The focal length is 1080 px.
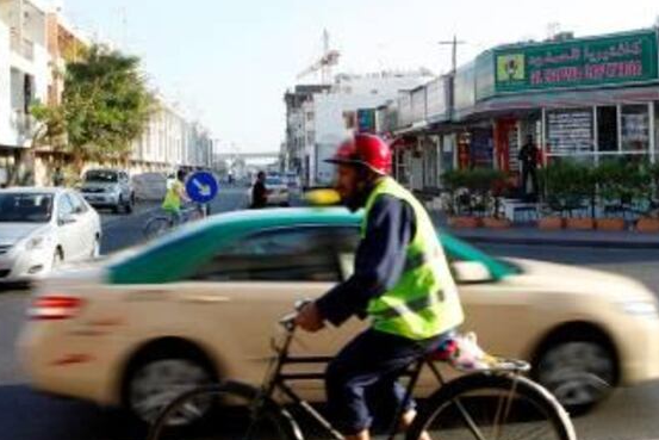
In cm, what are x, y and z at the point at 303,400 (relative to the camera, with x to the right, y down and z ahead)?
(-11, 79, 472)

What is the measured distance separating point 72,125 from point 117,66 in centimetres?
904

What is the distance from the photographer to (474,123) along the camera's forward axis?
3834 centimetres

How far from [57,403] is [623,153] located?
23.4 meters

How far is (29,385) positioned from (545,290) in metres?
4.01

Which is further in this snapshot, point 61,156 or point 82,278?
point 61,156

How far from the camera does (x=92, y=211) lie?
18.2 metres

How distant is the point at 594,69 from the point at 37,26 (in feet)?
119

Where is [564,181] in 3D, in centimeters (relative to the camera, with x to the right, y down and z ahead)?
(573, -93, 2627)

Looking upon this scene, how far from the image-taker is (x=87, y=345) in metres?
6.86

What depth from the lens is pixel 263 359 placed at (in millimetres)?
6848

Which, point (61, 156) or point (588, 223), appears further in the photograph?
point (61, 156)

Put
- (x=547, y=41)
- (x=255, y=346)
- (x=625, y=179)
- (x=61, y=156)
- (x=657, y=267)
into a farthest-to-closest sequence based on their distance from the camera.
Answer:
(x=61, y=156)
(x=547, y=41)
(x=625, y=179)
(x=657, y=267)
(x=255, y=346)

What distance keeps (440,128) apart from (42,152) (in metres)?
22.0

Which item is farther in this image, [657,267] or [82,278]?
[657,267]

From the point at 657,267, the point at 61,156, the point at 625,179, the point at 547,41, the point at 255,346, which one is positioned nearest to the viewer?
the point at 255,346

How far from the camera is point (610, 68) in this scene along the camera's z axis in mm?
29023

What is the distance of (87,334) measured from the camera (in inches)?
270

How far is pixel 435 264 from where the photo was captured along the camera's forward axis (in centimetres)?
451

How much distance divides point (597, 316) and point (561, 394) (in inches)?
22.4

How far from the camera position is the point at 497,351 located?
7012 mm

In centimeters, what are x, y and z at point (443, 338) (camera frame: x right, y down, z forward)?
(48, 50, 454)

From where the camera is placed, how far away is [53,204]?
53.5 feet
